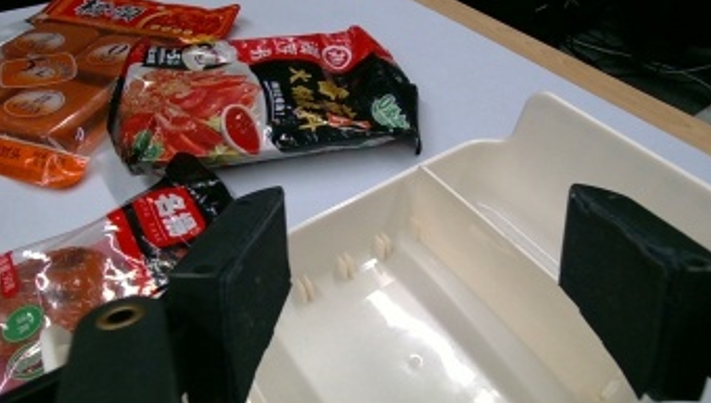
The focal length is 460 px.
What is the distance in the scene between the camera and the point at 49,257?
246 millimetres

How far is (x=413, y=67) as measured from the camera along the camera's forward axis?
412 millimetres

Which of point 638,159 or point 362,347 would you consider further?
point 362,347

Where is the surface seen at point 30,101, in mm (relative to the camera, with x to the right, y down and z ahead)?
(-234, -73, 341)

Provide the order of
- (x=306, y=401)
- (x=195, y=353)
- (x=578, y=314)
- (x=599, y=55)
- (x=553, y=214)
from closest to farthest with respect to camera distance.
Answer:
1. (x=195, y=353)
2. (x=578, y=314)
3. (x=306, y=401)
4. (x=553, y=214)
5. (x=599, y=55)

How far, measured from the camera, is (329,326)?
0.237m

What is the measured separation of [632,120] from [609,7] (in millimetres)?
1903

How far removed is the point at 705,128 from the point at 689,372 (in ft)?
1.356

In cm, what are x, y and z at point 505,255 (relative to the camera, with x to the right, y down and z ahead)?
(7.0, 2.5, 20.8)

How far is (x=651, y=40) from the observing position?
1691 mm

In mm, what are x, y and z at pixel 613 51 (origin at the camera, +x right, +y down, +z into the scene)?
(1047, -610, 1741)

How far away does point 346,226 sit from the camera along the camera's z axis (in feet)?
0.770

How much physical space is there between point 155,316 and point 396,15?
0.478 meters

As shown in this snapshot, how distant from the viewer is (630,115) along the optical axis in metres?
0.362

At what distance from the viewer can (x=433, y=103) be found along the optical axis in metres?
0.375

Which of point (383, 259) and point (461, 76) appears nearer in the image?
point (383, 259)

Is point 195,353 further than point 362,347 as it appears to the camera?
No

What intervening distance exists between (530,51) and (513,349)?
1.133 feet

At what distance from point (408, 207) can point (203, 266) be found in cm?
19.4

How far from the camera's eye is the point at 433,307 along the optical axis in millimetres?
243

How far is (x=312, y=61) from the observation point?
1.199 ft

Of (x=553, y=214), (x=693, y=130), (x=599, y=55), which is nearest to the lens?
(x=553, y=214)

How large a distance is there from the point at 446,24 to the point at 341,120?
231 millimetres
